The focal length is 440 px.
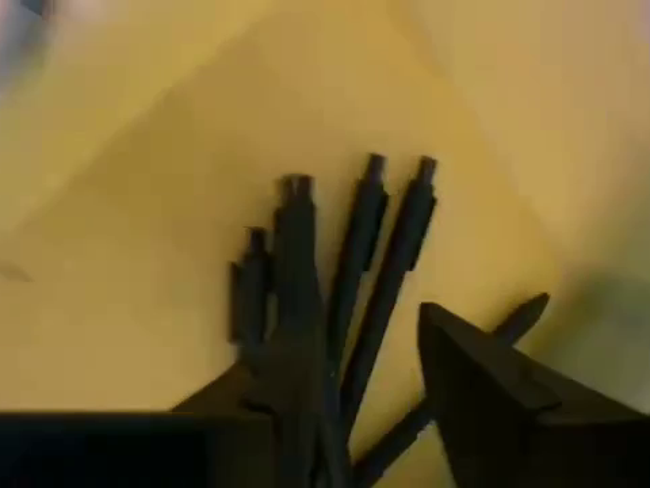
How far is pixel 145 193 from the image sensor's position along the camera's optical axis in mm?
142

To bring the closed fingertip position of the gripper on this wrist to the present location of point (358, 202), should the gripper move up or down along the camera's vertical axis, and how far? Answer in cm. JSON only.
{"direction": "up", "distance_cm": 3.4}

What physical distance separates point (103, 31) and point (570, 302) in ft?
0.690

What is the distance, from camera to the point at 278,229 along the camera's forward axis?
0.155m

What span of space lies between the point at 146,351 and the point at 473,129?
146mm

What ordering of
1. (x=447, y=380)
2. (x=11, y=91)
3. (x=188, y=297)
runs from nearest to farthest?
(x=447, y=380)
(x=11, y=91)
(x=188, y=297)

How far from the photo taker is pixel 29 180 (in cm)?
13.2

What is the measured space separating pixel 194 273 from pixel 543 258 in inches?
5.79

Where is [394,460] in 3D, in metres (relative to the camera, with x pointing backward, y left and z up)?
(-0.192, -0.031, -0.096)

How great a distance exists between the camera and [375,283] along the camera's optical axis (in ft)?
0.550

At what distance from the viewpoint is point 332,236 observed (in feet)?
0.536

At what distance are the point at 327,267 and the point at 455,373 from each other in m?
0.089

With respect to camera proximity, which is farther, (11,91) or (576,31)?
(576,31)

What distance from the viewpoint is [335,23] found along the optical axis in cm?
14.7

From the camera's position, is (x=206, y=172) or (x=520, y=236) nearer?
(x=206, y=172)

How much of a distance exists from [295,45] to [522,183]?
0.105 meters

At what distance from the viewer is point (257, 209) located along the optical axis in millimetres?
153

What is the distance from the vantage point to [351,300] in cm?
16.2

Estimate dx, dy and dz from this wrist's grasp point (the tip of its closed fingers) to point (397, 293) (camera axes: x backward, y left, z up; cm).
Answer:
(-6.0, -1.7, 0.0)

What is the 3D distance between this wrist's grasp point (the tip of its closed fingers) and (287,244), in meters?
0.051

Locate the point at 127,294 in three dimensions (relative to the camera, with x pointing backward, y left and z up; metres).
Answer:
(-0.147, 0.066, -0.017)

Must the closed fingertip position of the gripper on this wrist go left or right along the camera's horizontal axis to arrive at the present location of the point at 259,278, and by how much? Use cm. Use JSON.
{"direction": "left", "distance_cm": 3.4}

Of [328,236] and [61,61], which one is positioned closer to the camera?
[61,61]

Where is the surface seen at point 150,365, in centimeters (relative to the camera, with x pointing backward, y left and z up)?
(-15.5, 6.2, -4.3)

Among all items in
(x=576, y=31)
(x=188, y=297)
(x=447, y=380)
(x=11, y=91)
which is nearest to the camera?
(x=447, y=380)

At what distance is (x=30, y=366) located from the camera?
0.469ft

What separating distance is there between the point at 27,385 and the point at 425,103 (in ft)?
0.555
